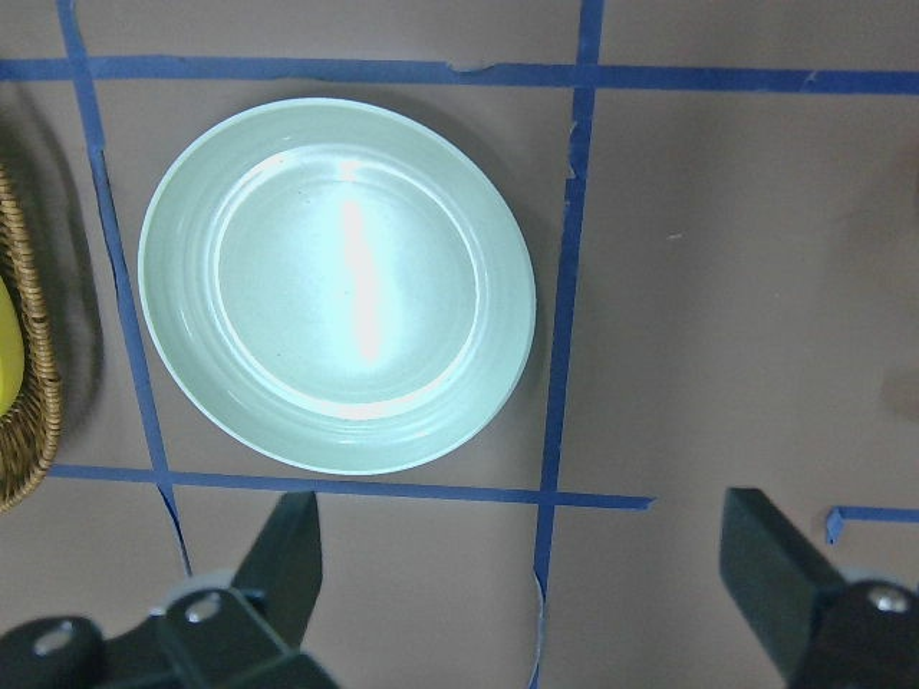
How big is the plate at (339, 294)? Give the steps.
Physical span: about 19.5 cm
Opposite edges: (140, 285), (533, 285)
Apparent span = 533 - 140 = 393 px
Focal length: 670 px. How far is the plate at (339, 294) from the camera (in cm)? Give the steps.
Depth = focal length * physical span / apparent span = 670 * 19.5 / 393 = 33.2 cm
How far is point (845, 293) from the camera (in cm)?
33.8
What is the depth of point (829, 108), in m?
0.302
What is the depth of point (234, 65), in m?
0.311
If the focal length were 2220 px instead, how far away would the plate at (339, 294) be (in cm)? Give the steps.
Depth = focal length * physical span / apparent span = 2220 * 19.5 / 393 = 110.2 cm
